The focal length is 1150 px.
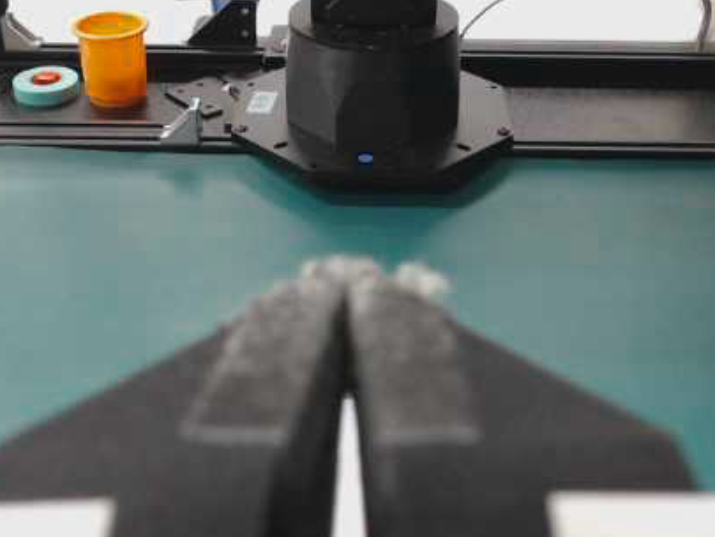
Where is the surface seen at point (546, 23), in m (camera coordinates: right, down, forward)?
(0.174, -0.225, 1.050)

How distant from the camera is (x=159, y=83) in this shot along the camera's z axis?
3.013ft

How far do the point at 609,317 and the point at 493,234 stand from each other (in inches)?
4.17

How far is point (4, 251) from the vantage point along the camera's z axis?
70.1 cm

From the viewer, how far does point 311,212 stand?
747 mm

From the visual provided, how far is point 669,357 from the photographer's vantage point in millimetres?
623

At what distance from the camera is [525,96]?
3.005 feet

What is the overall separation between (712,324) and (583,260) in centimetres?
9.0

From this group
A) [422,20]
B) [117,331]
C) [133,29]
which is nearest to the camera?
[117,331]

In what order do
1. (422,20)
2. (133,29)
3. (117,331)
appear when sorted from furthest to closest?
(133,29)
(422,20)
(117,331)

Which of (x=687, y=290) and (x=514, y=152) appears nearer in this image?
(x=687, y=290)

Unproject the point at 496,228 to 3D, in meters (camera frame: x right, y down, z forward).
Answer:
(0.089, -0.025, 0.734)

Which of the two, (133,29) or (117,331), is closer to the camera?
(117,331)

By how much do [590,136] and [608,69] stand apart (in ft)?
0.376

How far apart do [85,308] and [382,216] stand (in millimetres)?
202

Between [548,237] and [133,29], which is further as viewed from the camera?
[133,29]

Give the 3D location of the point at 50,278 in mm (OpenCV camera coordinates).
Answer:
(-181, 6, 678)

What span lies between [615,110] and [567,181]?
0.137 metres

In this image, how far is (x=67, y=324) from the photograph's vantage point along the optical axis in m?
0.640

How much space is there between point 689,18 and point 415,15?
0.419 meters

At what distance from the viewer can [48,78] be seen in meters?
0.898

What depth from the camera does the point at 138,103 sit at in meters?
0.881

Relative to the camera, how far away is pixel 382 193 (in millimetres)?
769
